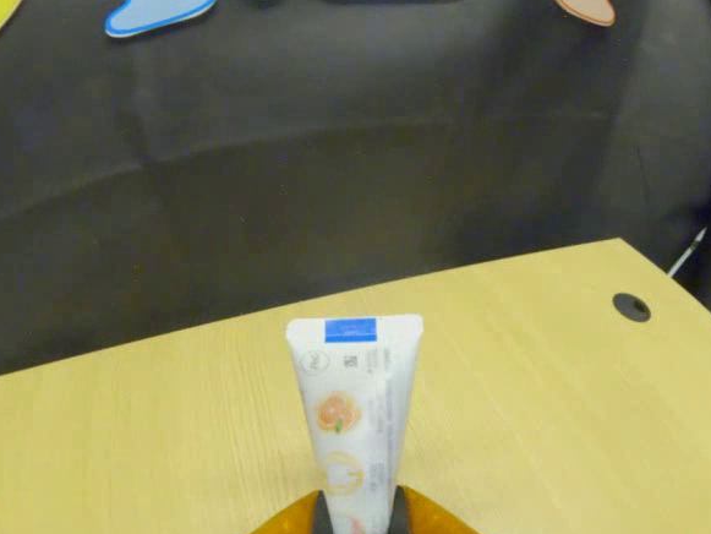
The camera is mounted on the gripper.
Question: Compute the norm of the vector from point (644,216) to the white toothpaste tube at (355,408). [cm]
Answer: 76.2 cm

Question: Not the pixel distance, the real one: how far is point (646,152) from point (677,304)? [cm]
Answer: 32.2 cm

Question: Where along the depth axis is the white toothpaste tube at (355,408), counting from the camera? [cm]
Answer: 9.9 cm

Question: Is point (413,174) more than 20 cm from where the picture was taken?
Answer: yes

Question: Estimate the distance from the camera to point (644,216). [cm]
Answer: 59.7 cm

Question: which one is more distant point (56,228) or point (646,152)
Answer: point (646,152)

Question: Of point (85,445) and point (677,304), which one is farther from the camera?
Answer: point (677,304)

